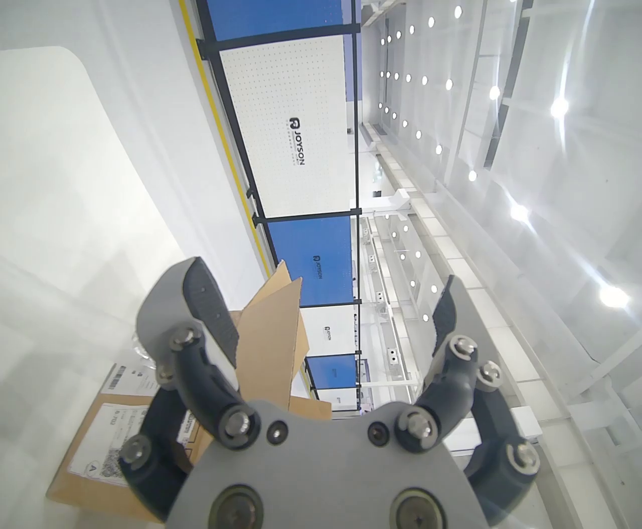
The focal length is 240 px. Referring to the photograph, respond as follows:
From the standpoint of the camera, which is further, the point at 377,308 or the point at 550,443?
the point at 377,308

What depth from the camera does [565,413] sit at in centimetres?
456.7

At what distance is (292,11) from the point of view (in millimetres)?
1561

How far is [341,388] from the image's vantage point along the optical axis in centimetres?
534.1

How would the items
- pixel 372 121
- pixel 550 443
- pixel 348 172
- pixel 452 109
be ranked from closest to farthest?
pixel 348 172, pixel 550 443, pixel 452 109, pixel 372 121

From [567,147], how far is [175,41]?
19.988 ft

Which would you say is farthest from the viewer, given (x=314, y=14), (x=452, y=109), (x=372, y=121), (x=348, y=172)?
(x=372, y=121)

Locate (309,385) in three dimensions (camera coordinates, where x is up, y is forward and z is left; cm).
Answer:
(-266.8, 520.6, 40.9)

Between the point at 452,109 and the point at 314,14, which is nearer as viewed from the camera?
the point at 314,14

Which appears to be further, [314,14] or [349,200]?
[349,200]

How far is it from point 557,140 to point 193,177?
6.21 meters

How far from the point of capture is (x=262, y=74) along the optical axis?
5.958 feet

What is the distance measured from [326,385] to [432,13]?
446.95 inches

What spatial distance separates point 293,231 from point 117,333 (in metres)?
2.47

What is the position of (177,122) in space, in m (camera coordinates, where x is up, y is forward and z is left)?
(0.877, 1.422, 0.931)

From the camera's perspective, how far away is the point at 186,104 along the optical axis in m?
1.51

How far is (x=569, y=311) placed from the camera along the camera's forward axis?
446.3 cm

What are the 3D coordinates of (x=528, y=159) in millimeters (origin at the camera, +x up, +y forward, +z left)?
(2280, 4941, -4341)

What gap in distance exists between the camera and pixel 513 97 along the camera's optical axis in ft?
16.47

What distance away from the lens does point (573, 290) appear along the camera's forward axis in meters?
4.36

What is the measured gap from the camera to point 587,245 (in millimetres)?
4017

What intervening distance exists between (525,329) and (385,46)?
35.372 ft

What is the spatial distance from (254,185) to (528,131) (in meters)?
5.96
